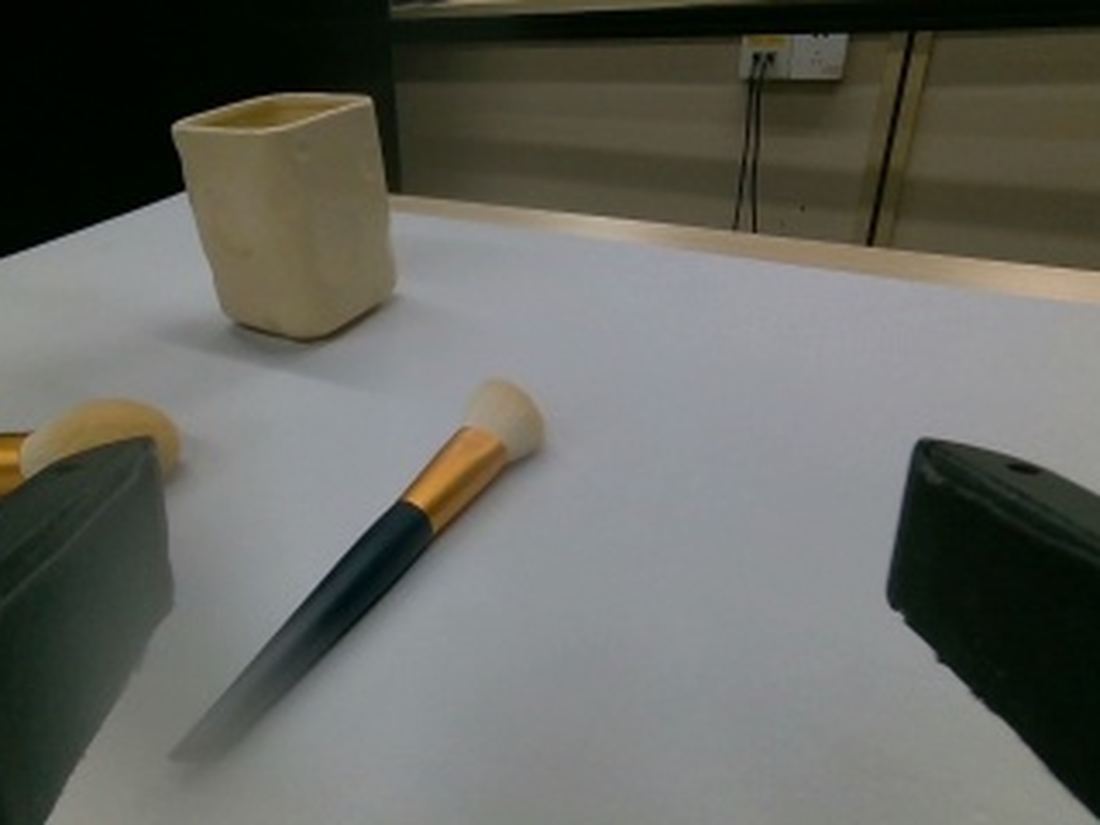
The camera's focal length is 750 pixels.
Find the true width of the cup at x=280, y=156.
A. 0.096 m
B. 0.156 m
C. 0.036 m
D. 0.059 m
A.
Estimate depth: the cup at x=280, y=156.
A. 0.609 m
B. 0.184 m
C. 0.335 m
C.
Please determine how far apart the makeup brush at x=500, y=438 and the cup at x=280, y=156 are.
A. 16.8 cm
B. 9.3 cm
A.
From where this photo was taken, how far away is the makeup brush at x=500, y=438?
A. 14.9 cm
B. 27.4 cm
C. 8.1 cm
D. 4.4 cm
B.
